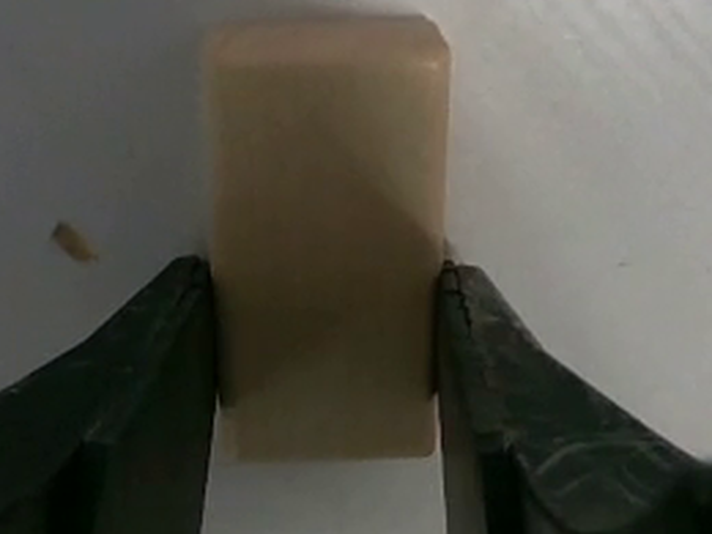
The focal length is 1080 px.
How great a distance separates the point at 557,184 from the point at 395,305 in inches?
1.24

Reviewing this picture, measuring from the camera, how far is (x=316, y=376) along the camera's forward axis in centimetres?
14.1

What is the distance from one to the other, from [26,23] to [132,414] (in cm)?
6.0

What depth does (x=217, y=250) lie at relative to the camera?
13.2 centimetres

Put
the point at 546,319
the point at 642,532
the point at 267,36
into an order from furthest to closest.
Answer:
the point at 546,319, the point at 267,36, the point at 642,532

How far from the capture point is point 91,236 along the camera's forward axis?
0.481ft

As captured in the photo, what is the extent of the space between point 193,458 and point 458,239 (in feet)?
0.161

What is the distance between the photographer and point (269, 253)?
0.132m

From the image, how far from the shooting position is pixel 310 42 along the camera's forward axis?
0.125m

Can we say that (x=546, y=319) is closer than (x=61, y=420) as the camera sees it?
No

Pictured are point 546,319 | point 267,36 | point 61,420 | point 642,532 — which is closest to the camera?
point 642,532

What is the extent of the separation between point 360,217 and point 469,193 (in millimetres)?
25

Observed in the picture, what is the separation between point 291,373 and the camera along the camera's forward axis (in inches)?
5.55

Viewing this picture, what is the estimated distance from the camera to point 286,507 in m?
0.172

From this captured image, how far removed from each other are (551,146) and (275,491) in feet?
0.225

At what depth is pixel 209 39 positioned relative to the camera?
12.9 cm

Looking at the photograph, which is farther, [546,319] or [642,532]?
[546,319]

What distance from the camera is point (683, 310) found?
0.534 ft

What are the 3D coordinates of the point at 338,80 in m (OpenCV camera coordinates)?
(-0.002, -0.021, 0.123)

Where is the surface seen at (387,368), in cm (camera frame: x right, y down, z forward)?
(0.4, 1.3, 14.1)

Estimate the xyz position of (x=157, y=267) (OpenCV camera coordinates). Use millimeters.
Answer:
(-27, 0, 150)

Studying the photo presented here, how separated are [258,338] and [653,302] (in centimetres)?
6.2
